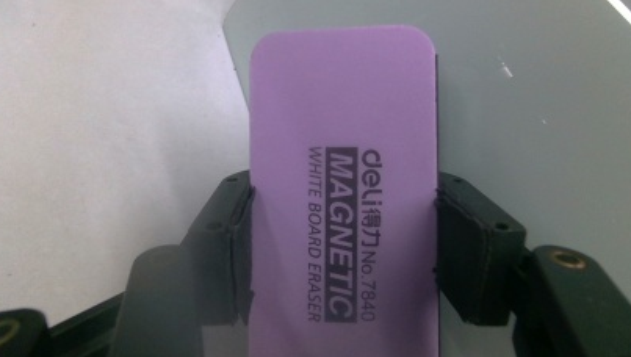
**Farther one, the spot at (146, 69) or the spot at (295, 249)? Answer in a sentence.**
The spot at (146, 69) is further.

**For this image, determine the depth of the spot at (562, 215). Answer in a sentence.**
The depth is 8.6 centimeters.

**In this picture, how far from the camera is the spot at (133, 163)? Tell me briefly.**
Looks like 14.1 centimeters.

